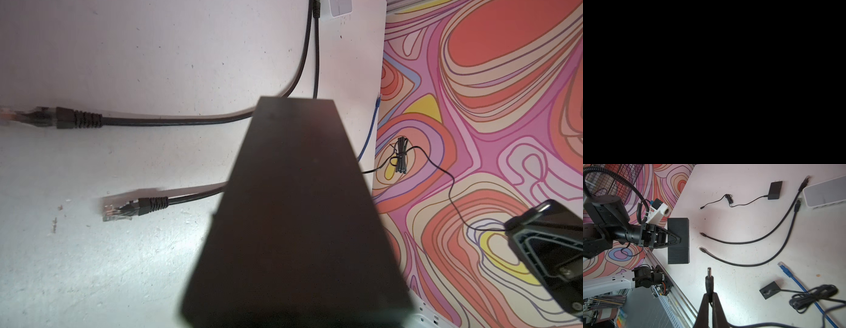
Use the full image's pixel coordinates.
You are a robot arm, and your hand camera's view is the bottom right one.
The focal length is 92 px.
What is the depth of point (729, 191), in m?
0.461
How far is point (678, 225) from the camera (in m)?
0.297
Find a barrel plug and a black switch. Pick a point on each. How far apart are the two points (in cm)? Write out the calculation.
Barrel plug: at (709, 279), depth: about 9.3 cm
Black switch: at (678, 255), depth: about 29.2 cm
Difference across the image: about 10.0 cm
Depth difference = 29.2 - 9.3 = 19.9 cm
Total distance = sqrt(difference across the image^2 + depth difference^2) = sqrt(10.0^2 + 19.9^2) = 22.3 cm
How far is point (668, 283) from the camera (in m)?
0.503
